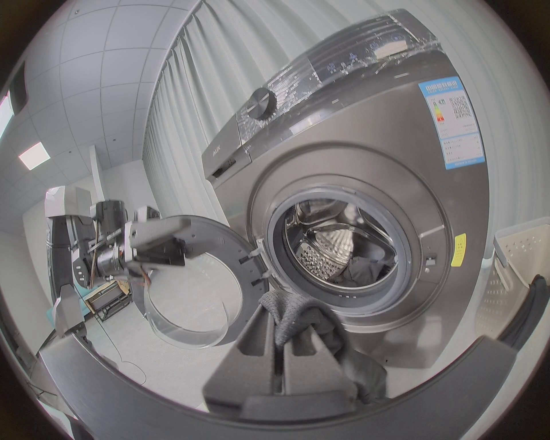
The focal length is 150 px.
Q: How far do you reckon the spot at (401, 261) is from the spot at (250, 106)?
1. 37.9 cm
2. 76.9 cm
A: 1
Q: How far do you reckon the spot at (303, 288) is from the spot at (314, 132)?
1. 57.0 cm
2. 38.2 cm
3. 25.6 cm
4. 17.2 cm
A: 2
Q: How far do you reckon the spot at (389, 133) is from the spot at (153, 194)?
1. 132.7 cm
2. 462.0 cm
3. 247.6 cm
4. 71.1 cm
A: 2
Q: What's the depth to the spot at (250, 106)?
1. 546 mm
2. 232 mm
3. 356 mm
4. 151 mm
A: 2
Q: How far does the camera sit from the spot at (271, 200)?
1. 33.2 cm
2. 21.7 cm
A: 1
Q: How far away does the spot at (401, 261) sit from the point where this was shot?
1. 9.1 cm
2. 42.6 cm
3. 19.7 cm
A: 3
